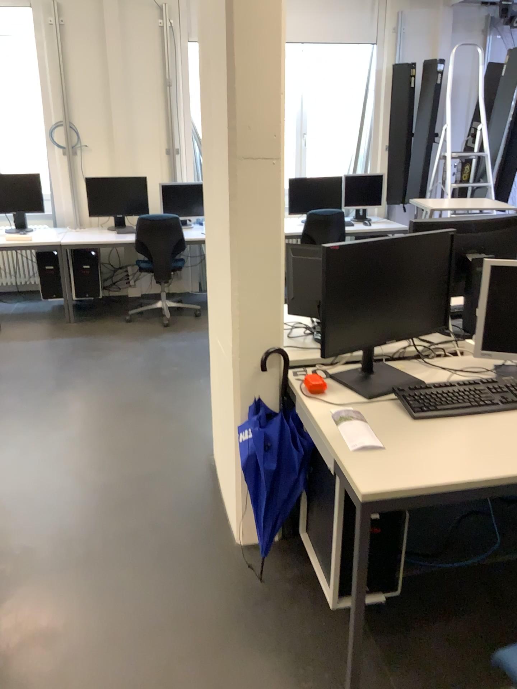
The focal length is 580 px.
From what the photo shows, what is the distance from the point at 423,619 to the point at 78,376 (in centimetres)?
276

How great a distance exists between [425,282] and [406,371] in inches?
12.7

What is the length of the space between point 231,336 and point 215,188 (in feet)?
1.70

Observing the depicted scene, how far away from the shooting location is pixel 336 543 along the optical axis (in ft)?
5.17

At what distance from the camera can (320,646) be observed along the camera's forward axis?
185 centimetres

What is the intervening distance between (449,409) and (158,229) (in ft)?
12.0

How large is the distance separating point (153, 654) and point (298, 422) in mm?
873

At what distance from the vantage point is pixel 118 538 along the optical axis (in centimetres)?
235

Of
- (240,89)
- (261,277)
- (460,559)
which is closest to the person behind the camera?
(240,89)

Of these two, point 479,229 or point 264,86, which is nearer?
point 264,86

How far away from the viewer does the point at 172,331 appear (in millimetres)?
4801

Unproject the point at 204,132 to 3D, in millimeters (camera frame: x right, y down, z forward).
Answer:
(-169, -658, 1847)

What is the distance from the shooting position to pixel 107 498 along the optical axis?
2.61 m

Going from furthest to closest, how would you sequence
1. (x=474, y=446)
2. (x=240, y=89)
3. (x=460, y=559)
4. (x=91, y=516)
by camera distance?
(x=91, y=516) → (x=460, y=559) → (x=240, y=89) → (x=474, y=446)

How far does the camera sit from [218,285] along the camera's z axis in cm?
202

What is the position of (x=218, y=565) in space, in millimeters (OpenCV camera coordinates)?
(-150, 873, 2201)

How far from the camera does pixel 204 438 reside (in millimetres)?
3119

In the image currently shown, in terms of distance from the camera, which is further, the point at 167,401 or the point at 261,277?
the point at 167,401

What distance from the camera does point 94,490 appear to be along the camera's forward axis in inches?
105

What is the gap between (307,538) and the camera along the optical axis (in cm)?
207

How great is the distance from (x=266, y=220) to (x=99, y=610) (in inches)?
57.2

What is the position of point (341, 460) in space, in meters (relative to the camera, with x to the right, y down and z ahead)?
(0.23, 0.33, 1.55)
